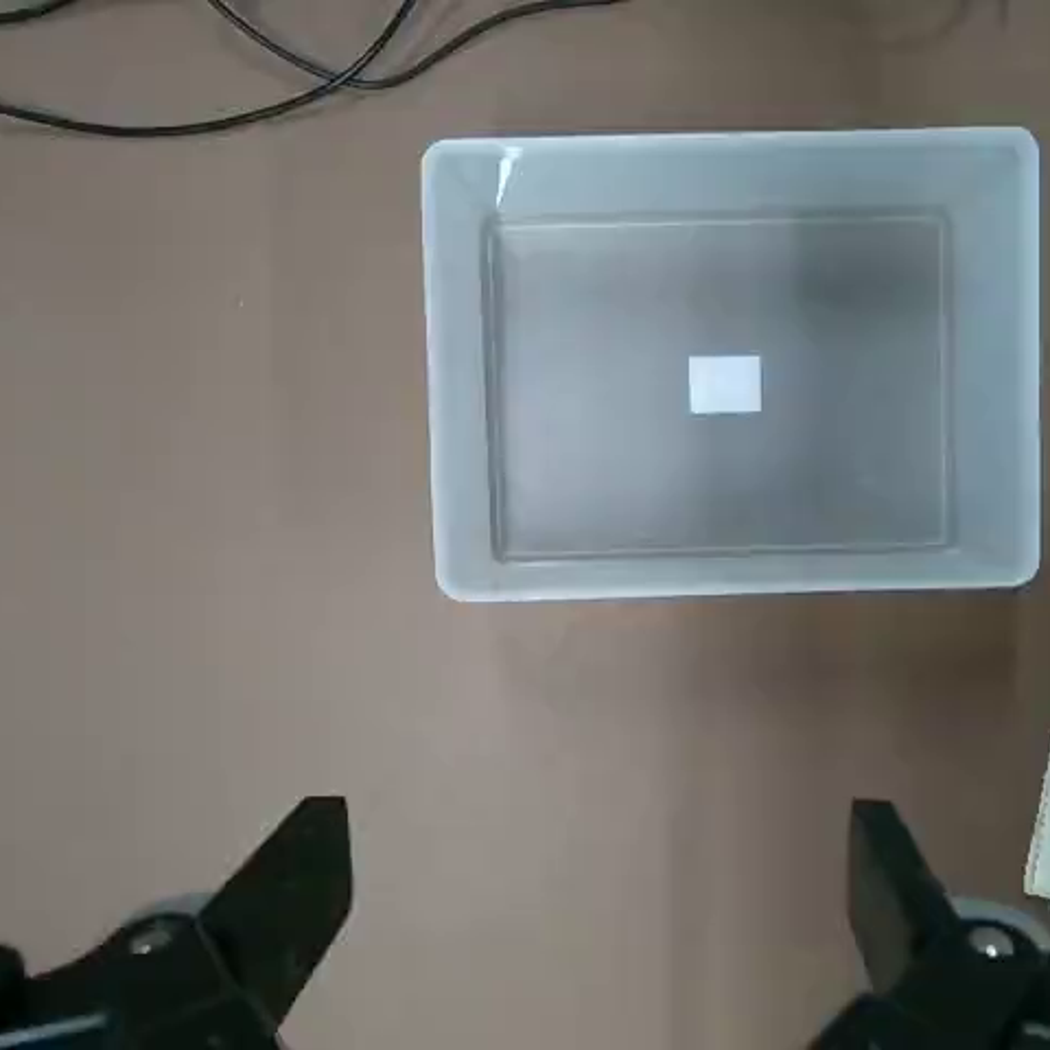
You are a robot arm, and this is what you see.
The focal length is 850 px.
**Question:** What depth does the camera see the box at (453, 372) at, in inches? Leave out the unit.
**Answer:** 18.5

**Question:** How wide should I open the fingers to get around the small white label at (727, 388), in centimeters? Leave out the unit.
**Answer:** 4.7

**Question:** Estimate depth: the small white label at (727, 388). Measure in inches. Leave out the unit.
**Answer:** 21.6

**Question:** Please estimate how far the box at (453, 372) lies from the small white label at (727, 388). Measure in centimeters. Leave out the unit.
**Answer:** 17.7

